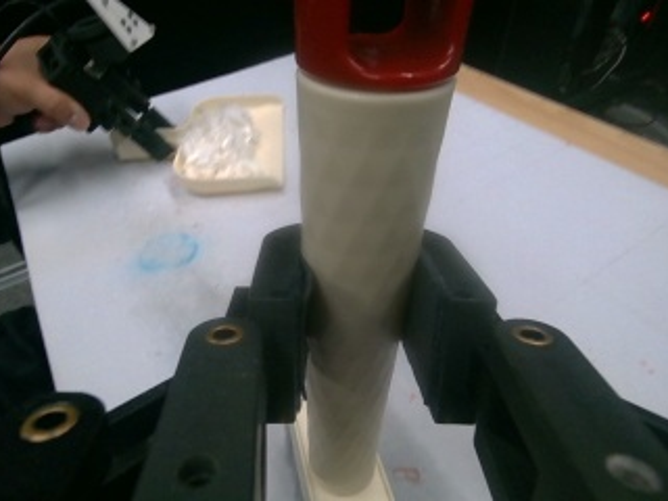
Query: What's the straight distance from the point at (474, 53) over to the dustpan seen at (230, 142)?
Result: 1.36 m
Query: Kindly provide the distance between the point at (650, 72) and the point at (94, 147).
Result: 2.03 m
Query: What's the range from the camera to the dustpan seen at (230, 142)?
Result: 0.44 m
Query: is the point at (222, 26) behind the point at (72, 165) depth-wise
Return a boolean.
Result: true
